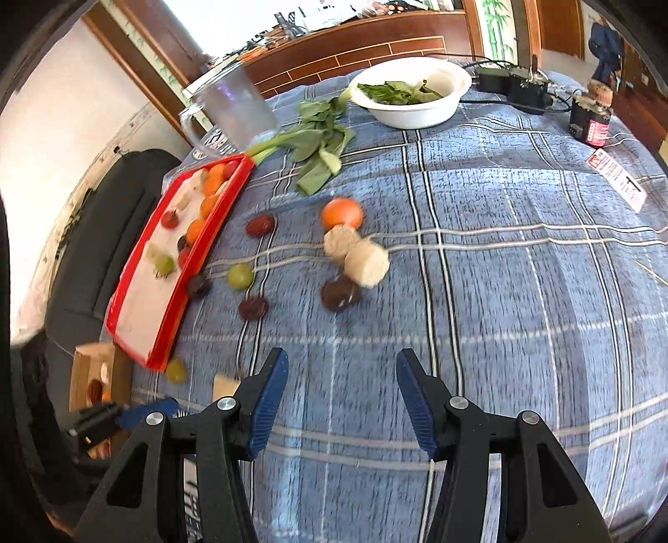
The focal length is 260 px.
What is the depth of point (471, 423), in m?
0.07
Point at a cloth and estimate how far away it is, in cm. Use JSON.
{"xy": [516, 287], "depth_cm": 15.1}
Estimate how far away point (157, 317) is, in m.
0.27
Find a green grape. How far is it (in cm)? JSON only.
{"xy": [240, 276], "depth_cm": 22.3}
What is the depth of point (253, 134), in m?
0.31
